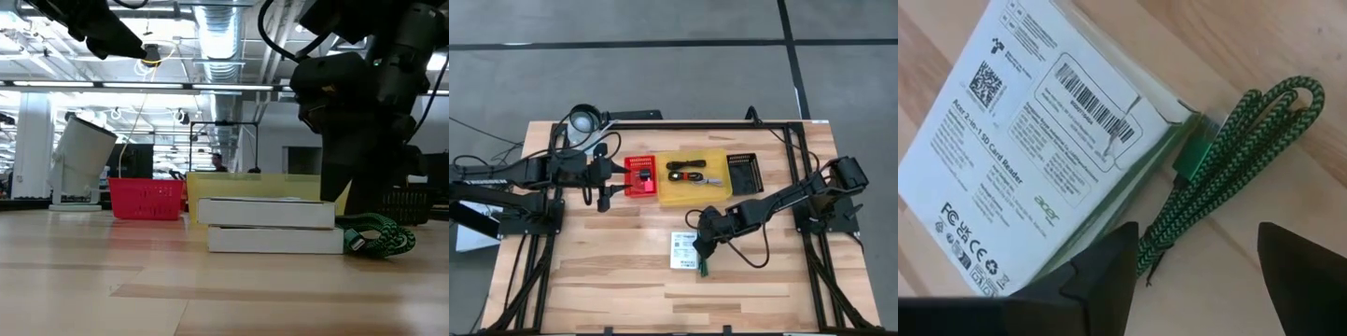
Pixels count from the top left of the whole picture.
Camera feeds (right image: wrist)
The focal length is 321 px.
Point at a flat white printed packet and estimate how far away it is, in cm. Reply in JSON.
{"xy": [1040, 128], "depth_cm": 11.6}
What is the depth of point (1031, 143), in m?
0.12
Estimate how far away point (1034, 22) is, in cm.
11.2
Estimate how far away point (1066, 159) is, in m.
0.11
